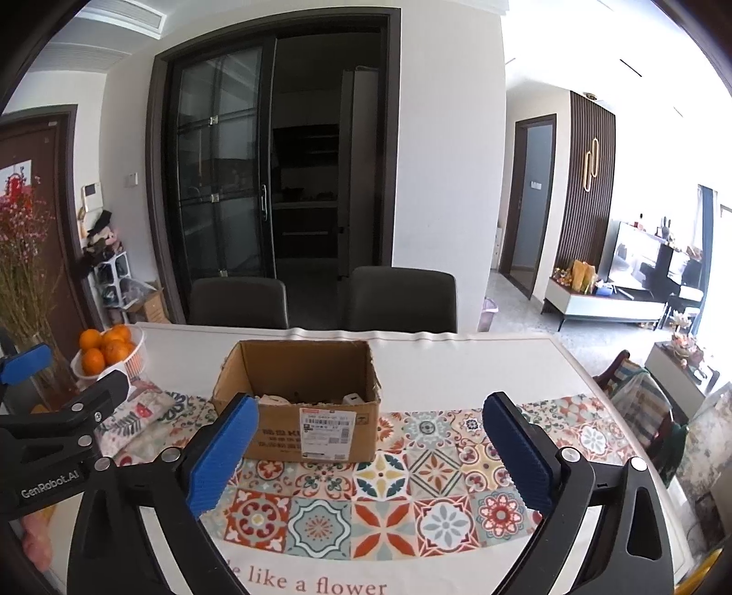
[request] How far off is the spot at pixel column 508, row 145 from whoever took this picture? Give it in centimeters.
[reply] 286.6 cm
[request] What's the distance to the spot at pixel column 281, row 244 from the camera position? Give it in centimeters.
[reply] 336.6 cm
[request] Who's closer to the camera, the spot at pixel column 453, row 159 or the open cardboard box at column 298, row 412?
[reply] the open cardboard box at column 298, row 412
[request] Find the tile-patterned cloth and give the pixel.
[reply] column 412, row 494
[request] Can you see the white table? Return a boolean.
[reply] true
